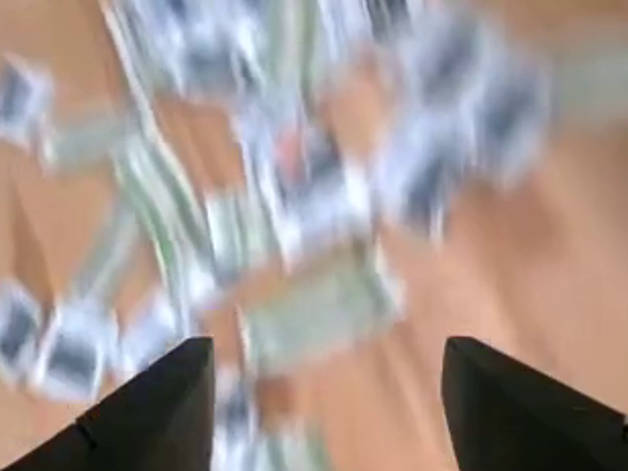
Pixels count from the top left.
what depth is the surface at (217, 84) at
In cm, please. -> 37.4 cm.
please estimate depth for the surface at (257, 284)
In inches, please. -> 13.2 in.
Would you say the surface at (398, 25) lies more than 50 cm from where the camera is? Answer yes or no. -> No.
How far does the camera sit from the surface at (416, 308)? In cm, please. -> 30.1 cm.
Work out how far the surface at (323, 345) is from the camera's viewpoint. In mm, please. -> 314 mm.
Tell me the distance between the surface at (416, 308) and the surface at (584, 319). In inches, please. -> 2.7 in.
